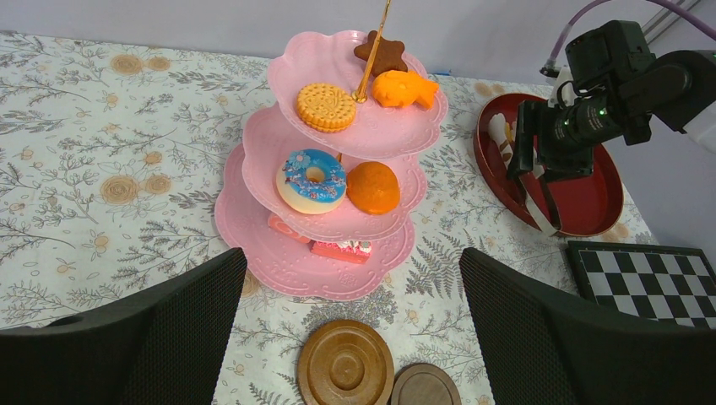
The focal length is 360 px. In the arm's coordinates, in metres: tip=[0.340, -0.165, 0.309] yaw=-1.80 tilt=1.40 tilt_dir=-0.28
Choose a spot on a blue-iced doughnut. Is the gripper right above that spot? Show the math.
Blue-iced doughnut: pixel (311, 173)
Going straight down, the gripper lands at: (277, 351)
Offset right in the image: about 0.002 m
Offset up in the image: about 0.146 m
Image right, in the arm's axes = (cos(yaw), sin(yaw)) = (cos(-1.80), sin(-1.80)) = (-0.227, -0.974)
Image up, in the arm's axes = (-sin(yaw), cos(yaw)) = (0.974, -0.227)
Move = offset right * image right + offset up * image up = 0.002 * (-0.227, -0.974) + 0.146 * (0.974, -0.227) = (0.142, -0.035) m
Target = tip + move = (0.340, -0.165) + (0.142, -0.035) = (0.482, -0.200) m
Distance to move = sqrt(0.142^2 + (-0.035)^2) = 0.146 m
Lined up (within 0.02 m)? 0.146 >= 0.02, so no
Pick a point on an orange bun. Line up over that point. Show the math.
Orange bun: pixel (371, 180)
Going straight down, the gripper lands at: (277, 351)
Offset right in the image: about 0.064 m
Offset up in the image: about 0.151 m
Image right, in the arm's axes = (cos(yaw), sin(yaw)) = (cos(-1.80), sin(-1.80)) = (-0.227, -0.974)
Image up, in the arm's axes = (-sin(yaw), cos(yaw)) = (0.974, -0.227)
Move = offset right * image right + offset up * image up = 0.064 * (-0.227, -0.974) + 0.151 * (0.974, -0.227) = (0.133, -0.097) m
Target = tip + move = (0.340, -0.165) + (0.133, -0.097) = (0.473, -0.262) m
Distance to move = sqrt(0.133^2 + (-0.097)^2) = 0.165 m
Lined up to begin with (within 0.02 m)? 0.165 >= 0.02, so no
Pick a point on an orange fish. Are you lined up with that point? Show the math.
Orange fish: pixel (401, 88)
Going straight down, the gripper lands at: (277, 351)
Offset right in the image: about 0.059 m
Offset up in the image: about 0.185 m
Image right, in the arm's axes = (cos(yaw), sin(yaw)) = (cos(-1.80), sin(-1.80)) = (-0.227, -0.974)
Image up, in the arm's axes = (-sin(yaw), cos(yaw)) = (0.974, -0.227)
Move = offset right * image right + offset up * image up = 0.059 * (-0.227, -0.974) + 0.185 * (0.974, -0.227) = (0.167, -0.099) m
Target = tip + move = (0.340, -0.165) + (0.167, -0.099) = (0.507, -0.264) m
Distance to move = sqrt(0.167^2 + (-0.099)^2) = 0.194 m
Lined up (within 0.02 m)? 0.194 >= 0.02, so no
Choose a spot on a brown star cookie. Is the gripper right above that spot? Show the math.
Brown star cookie: pixel (388, 56)
Going straight down, the gripper lands at: (277, 351)
Offset right in the image: about 0.050 m
Offset up in the image: about 0.223 m
Image right, in the arm's axes = (cos(yaw), sin(yaw)) = (cos(-1.80), sin(-1.80)) = (-0.227, -0.974)
Image up, in the arm's axes = (-sin(yaw), cos(yaw)) = (0.974, -0.227)
Move = offset right * image right + offset up * image up = 0.050 * (-0.227, -0.974) + 0.223 * (0.974, -0.227) = (0.206, -0.099) m
Target = tip + move = (0.340, -0.165) + (0.206, -0.099) = (0.546, -0.264) m
Distance to move = sqrt(0.206^2 + (-0.099)^2) = 0.229 m
Lined up (within 0.02 m)? 0.229 >= 0.02, so no
